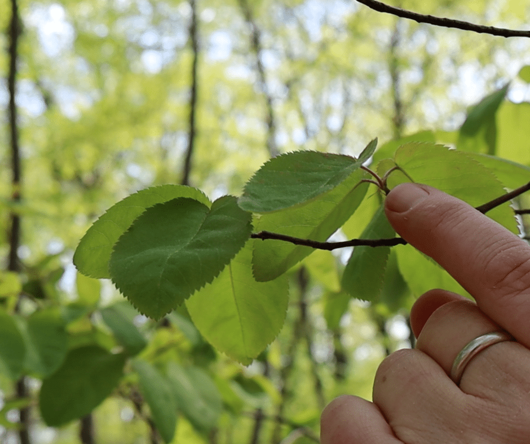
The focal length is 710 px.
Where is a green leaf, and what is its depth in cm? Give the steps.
Pixel: (177, 251)
Endpoints: (118, 288), (241, 209)
Apparent span = sqrt((241 - 118)**2 + (288 - 209)**2) = 146 px
Real span ~ 3.7 cm
Distance from the camera = focal length * real span / apparent span = 710 * 3.7 / 146 = 18.0 cm
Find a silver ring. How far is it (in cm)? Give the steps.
Pixel: (475, 351)
Endpoints: (450, 374), (503, 331)
Apparent span = sqrt((503 - 450)**2 + (374 - 331)**2) = 68 px
Real span ~ 1.9 cm
Distance from the camera = focal length * real span / apparent span = 710 * 1.9 / 68 = 19.8 cm
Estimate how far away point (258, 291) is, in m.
0.21
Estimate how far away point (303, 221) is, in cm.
20.0
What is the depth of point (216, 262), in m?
0.18
